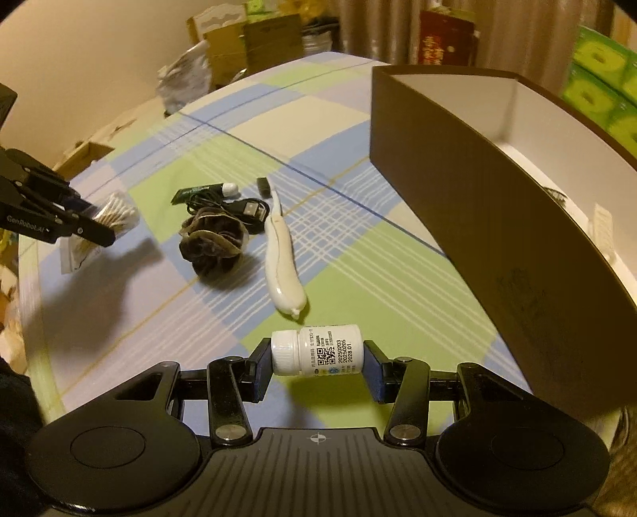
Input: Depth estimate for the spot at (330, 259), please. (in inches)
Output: ~10.0 inches
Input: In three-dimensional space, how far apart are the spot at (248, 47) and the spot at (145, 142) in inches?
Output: ~34.0 inches
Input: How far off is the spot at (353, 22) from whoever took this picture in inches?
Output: ~45.0 inches
